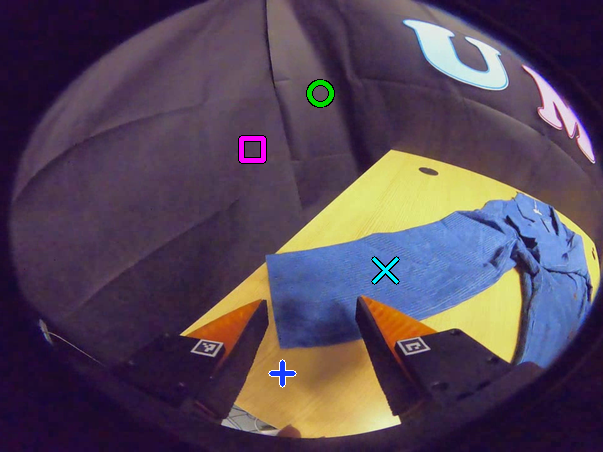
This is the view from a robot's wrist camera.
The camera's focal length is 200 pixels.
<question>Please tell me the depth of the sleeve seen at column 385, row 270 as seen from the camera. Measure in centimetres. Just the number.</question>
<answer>22</answer>
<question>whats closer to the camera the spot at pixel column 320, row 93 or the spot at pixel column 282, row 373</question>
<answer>spot at pixel column 282, row 373</answer>
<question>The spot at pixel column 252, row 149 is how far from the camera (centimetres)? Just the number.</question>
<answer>52</answer>
